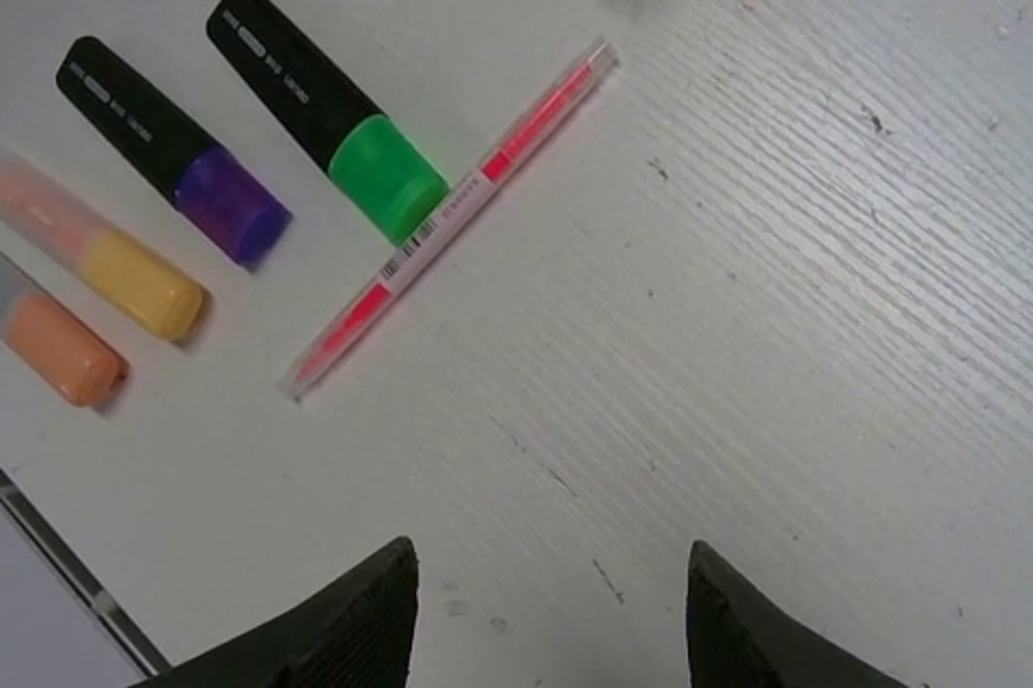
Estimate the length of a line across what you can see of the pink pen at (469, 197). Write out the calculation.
True size ≈ 15.3 cm
Edge pixels: (288, 393), (610, 47)
Size in the image = √((610 − 288)² + (393 − 47)²) = 473 px
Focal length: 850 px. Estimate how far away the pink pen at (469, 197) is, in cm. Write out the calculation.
Distance = focal length × true size / size in the image = 850 × 15.3 / 473 = 27.5 cm
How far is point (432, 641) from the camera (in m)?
0.28
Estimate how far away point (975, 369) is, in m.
0.23
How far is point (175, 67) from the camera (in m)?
0.30
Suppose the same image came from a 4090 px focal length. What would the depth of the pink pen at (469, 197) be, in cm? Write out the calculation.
Distance = focal length × true size / size in the image = 4090 × 15.3 / 473 = 132.3 cm
